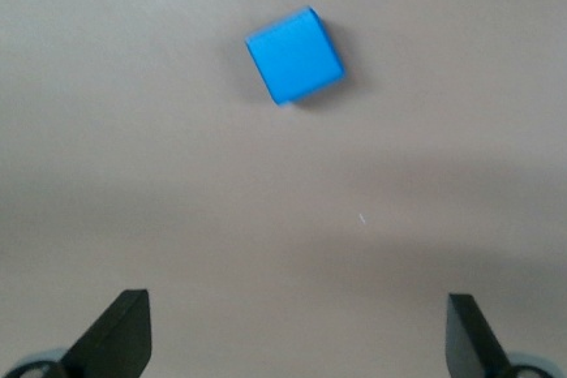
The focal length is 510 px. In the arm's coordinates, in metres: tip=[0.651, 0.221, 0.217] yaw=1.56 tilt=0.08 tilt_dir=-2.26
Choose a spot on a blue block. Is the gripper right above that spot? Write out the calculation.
Blue block: pixel (295, 55)
Where the gripper would land: (337, 182)
Gap right in the image ≈ -0.023 m
Gap up in the image ≈ 0.092 m
Image right, in the arm's axes = (cos(yaw), sin(yaw)) = (cos(1.56), sin(1.56)) = (0.011, 1.000)
Image up, in the arm's axes = (-sin(yaw), cos(yaw)) = (-1.000, 0.011)
Move = gap right × image right + gap up × image up = -0.023 × (0.011, 1.000) + 0.092 × (-1.000, 0.011) = (-0.092, -0.022) m
New position = tip + move = (0.651, 0.221) + (-0.092, -0.022) = (0.559, 0.199) m
Length of the move = √((-0.092)² + (-0.022)²) = 0.095 m
Lined up (within 0.02 m)? 0.095 ≥ 0.02, so no
